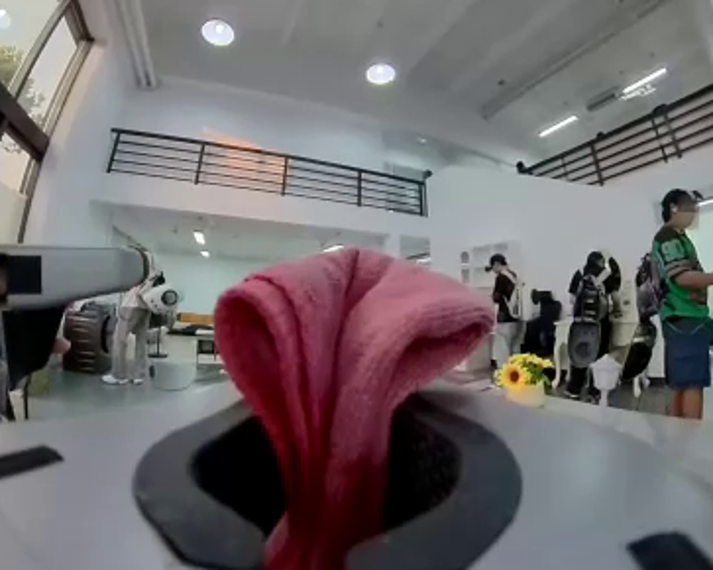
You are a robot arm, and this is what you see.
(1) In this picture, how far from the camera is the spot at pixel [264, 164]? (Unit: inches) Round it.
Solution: The camera is 194 in from the spot at pixel [264, 164].
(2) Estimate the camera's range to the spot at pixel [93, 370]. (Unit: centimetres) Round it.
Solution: Roughly 312 cm.
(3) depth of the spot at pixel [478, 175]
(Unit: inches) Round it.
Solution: Somewhere near 184 in.
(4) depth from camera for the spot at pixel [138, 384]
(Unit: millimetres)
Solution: Roughly 2980 mm.
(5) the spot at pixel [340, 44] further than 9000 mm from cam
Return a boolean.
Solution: False
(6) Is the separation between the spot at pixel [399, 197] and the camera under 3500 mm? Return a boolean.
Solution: False
